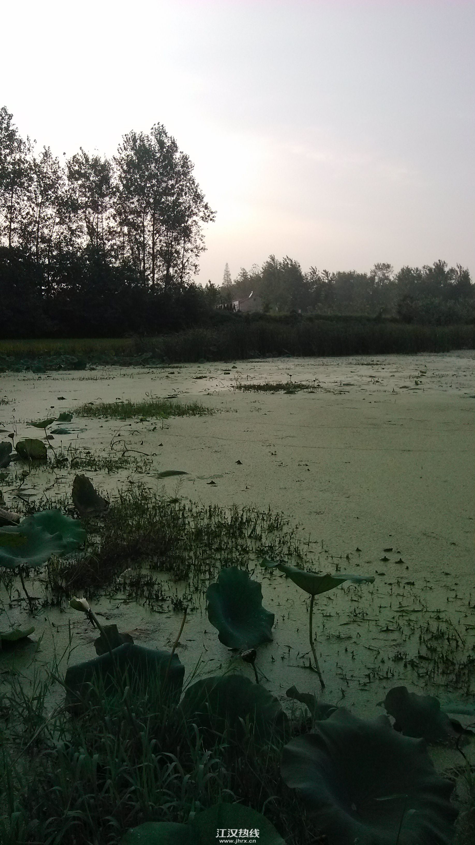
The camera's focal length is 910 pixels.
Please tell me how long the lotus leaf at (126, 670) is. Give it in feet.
1.4 feet
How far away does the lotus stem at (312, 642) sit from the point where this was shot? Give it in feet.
11.5 feet
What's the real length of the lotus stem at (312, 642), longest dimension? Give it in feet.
1.1 feet
